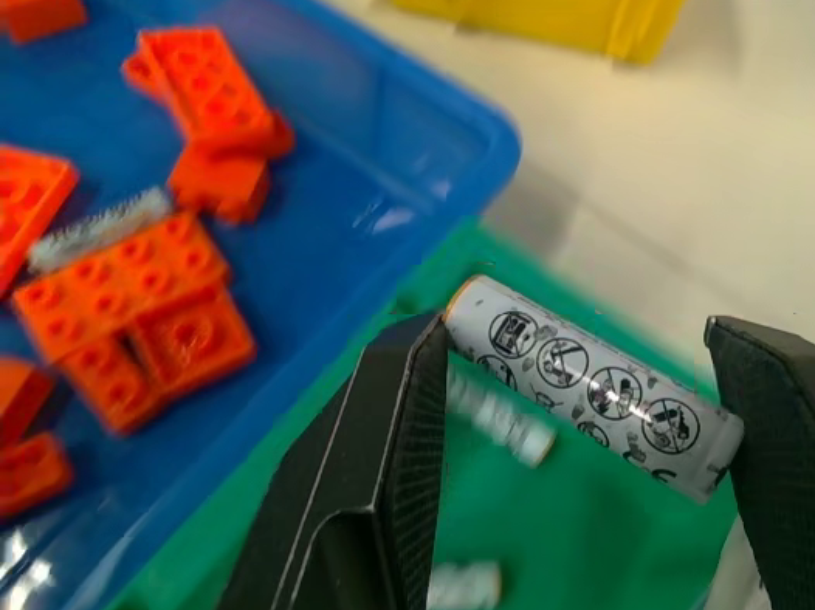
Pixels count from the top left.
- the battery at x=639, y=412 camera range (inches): 3.4
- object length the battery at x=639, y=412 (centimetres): 4.7
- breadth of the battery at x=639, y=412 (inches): 0.5
